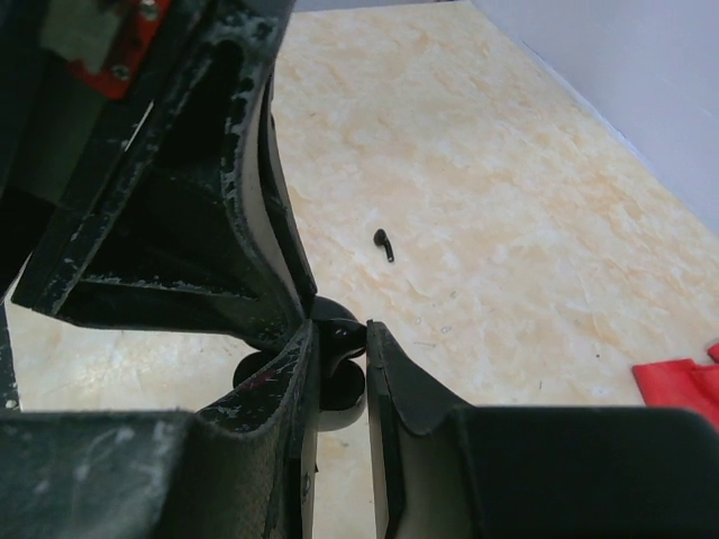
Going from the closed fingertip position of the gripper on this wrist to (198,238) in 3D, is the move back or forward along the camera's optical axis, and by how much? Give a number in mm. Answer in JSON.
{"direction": "back", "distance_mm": 39}

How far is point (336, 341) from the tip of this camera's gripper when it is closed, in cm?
0.8

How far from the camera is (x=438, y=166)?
49.5 cm

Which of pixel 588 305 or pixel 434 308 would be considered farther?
pixel 588 305

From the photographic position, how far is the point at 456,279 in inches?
16.29

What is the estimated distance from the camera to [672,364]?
397 millimetres

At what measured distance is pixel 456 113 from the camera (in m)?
0.557

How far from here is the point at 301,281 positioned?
155 mm

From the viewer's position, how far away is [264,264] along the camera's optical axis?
0.370 ft

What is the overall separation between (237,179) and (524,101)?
2.027 ft

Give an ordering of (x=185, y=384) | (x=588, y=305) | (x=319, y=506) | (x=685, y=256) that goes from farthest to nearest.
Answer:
(x=685, y=256) > (x=588, y=305) > (x=185, y=384) > (x=319, y=506)

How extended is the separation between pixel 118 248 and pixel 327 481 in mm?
244

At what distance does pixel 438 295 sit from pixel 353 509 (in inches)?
7.48

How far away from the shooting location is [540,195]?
0.500 metres

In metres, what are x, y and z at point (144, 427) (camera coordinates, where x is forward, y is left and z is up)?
(0.033, 0.016, -0.012)

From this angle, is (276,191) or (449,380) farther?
(449,380)

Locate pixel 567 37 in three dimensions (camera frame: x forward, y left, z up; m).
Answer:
(0.619, -0.297, 0.335)

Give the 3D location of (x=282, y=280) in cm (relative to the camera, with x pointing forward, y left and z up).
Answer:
(12.6, 2.2, -0.2)

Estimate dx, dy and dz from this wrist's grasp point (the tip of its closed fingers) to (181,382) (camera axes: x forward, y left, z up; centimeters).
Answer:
(16.8, 12.5, -5.9)

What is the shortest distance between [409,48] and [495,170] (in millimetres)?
243

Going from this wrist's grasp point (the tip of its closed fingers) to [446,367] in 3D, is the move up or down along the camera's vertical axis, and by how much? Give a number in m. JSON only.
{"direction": "down", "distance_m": 0.058}

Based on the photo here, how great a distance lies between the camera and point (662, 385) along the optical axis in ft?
1.245

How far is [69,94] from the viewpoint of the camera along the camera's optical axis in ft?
0.207

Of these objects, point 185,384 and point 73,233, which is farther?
point 185,384

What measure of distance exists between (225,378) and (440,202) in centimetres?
27.8

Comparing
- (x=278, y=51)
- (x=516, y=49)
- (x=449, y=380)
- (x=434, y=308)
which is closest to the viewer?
(x=278, y=51)

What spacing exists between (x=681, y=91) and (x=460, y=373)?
44.7cm
